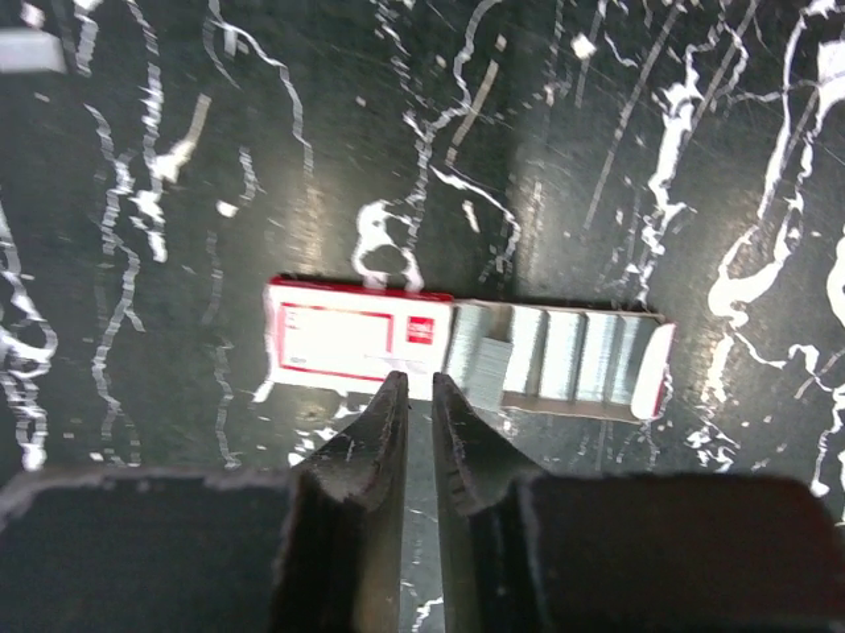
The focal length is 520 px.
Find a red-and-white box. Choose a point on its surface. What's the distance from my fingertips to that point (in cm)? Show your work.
Where the fingertips would meet: at (421, 389), depth ≈ 14.9 cm
Red-and-white box: at (338, 336), depth ≈ 19.2 cm
Ahead = object depth − fingertip depth = 19.2 − 14.9 = 4.3 cm
Right of the fingertips ≈ -3.1 cm
Down from the fingertips ≈ -1.4 cm
Distance = √(ahead² + right² + down²) = √(4.3² + (-3.1)² + (-1.4)²) = 5.5 cm
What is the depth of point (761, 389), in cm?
19.6
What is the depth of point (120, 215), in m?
0.197
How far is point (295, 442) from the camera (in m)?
0.221
